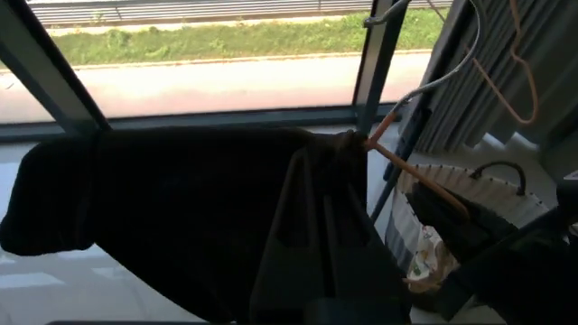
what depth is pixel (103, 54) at 2731 millimetres
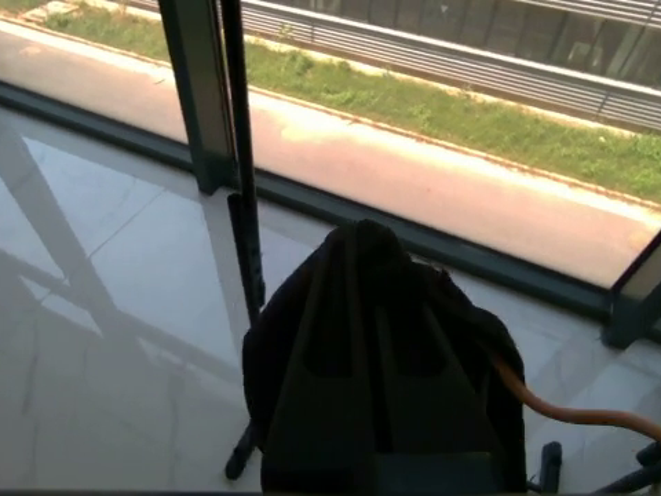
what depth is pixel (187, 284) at 1149 millimetres
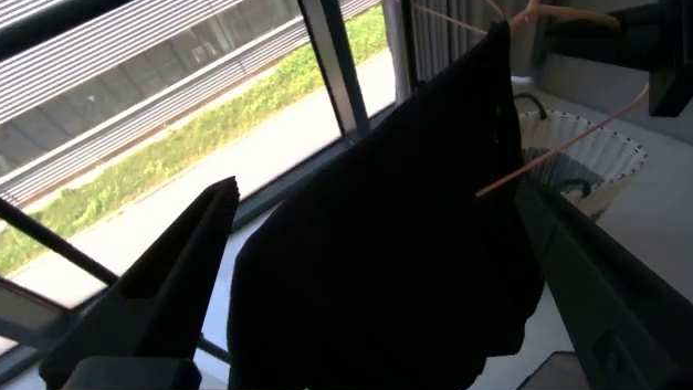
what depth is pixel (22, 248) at 2461 millimetres
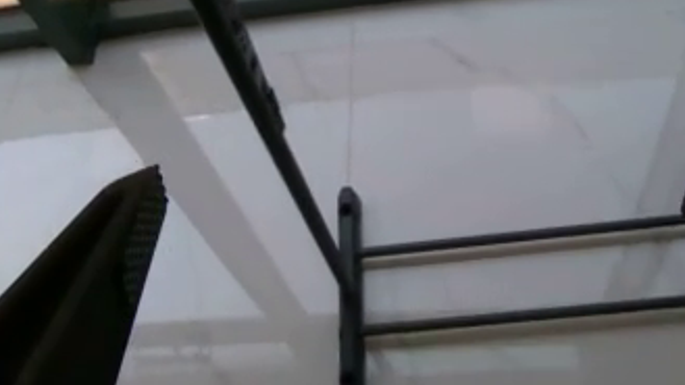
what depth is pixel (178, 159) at 1103 millimetres
